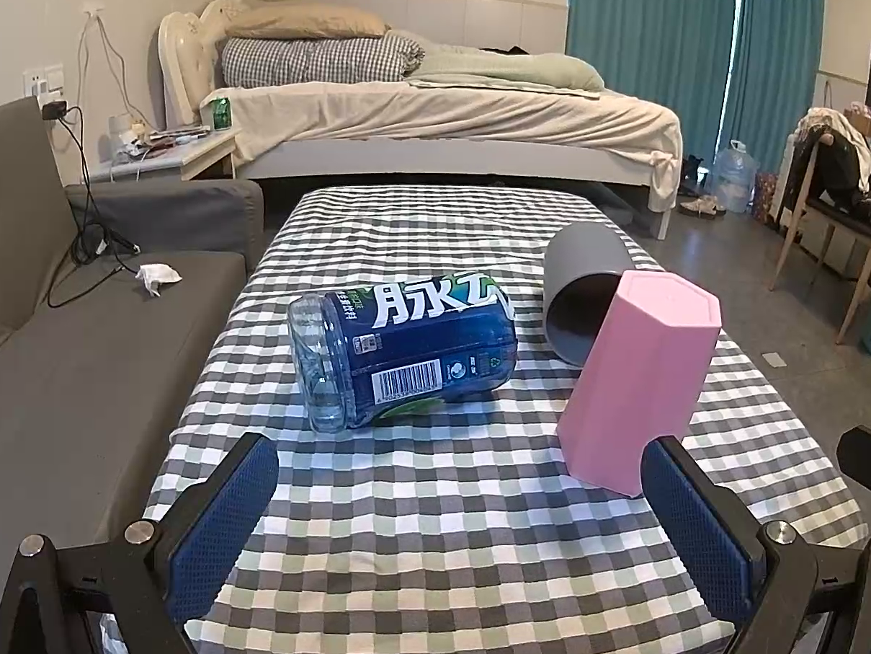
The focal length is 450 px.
1. If the blue-labelled plastic bottle at (403, 347) slides right in the image, does the sideways gap between it and the pink faceted cup get smaller?
yes
2. Suppose the blue-labelled plastic bottle at (403, 347) gets packed so it sits right over the pink faceted cup. In the photo, does the blue-labelled plastic bottle at (403, 347) move right or left?
right
